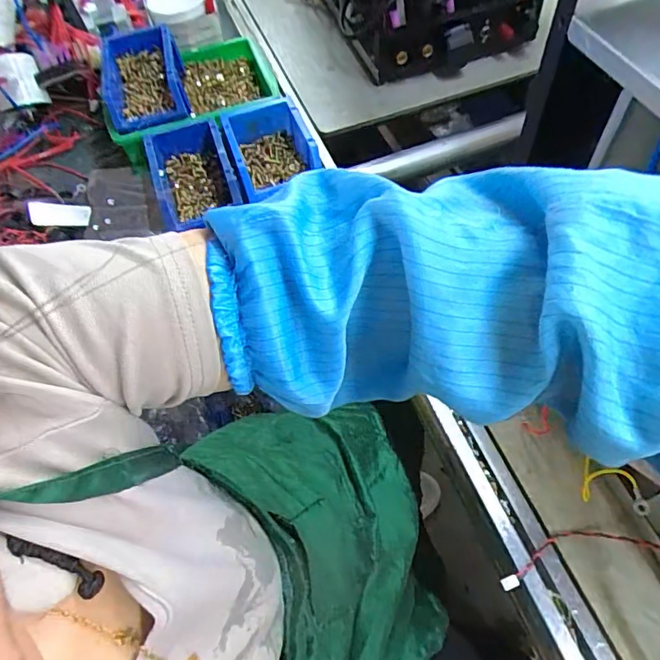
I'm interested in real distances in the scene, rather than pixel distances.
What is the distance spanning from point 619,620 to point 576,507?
0.10 metres

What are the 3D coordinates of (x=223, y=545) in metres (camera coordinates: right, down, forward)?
(-0.055, 0.112, 0.258)

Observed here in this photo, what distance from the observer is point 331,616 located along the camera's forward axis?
0.46m

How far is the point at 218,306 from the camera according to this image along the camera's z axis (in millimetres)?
213

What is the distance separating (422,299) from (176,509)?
0.15 metres

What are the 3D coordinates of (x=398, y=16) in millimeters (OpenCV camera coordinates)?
(113, -517, 819)

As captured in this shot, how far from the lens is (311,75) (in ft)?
2.98

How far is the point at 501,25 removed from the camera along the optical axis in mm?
815

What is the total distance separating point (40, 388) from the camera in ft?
0.64

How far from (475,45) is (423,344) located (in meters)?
0.84

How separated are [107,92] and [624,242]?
2.397ft

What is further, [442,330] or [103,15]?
[103,15]

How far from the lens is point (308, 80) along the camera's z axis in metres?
0.90

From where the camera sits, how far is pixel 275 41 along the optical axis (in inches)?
40.69

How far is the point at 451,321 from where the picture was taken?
0.19 metres

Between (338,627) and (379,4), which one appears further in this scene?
(379,4)

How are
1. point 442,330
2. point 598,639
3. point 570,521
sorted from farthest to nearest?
point 570,521 → point 598,639 → point 442,330

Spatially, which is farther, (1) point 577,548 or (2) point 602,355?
(1) point 577,548

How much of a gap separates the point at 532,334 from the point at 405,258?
0.06 metres

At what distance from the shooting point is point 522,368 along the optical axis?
0.629ft

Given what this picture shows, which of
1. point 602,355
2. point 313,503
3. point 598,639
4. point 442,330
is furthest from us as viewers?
point 313,503

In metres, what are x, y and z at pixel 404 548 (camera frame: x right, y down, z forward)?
(0.086, 0.252, 0.571)

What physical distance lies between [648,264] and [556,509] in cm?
38.9
